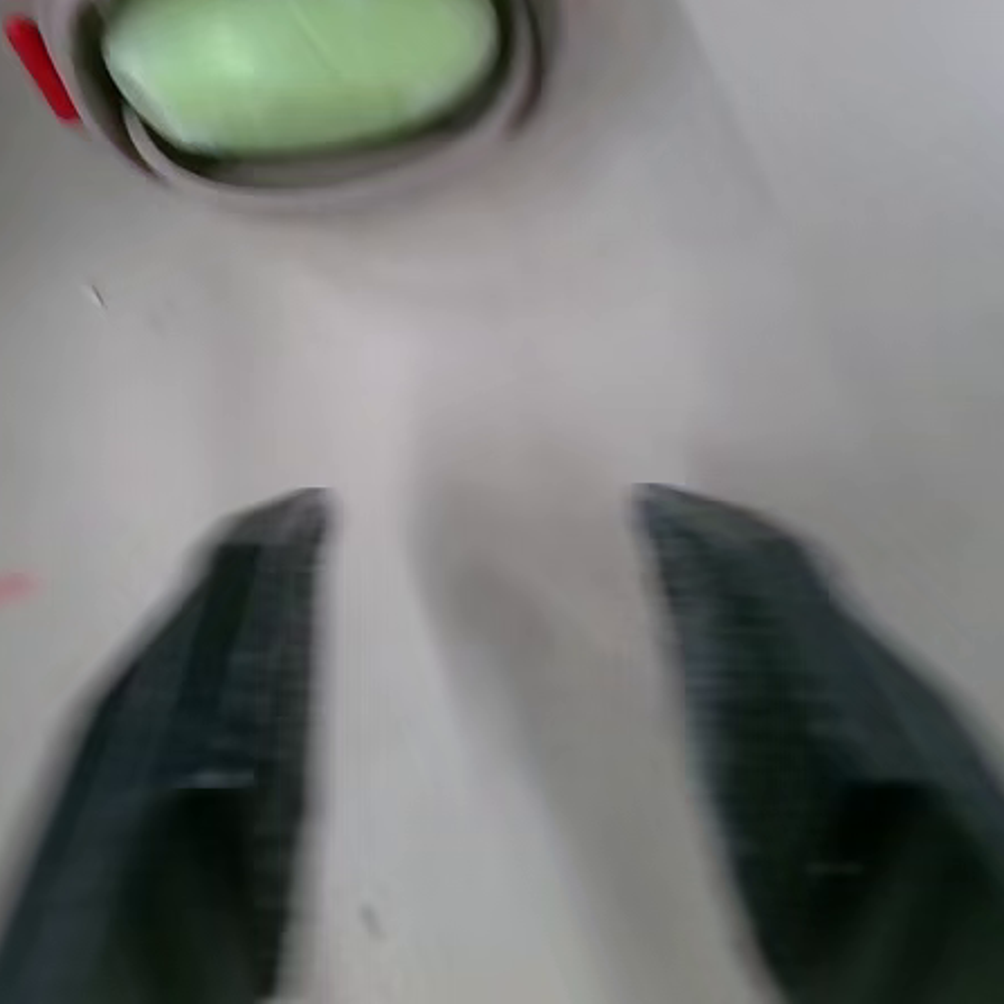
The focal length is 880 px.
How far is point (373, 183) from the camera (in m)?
0.134
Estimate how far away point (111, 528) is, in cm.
12.1
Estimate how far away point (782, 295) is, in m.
0.132
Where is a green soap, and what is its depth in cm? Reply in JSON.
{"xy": [340, 43], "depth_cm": 10.7}
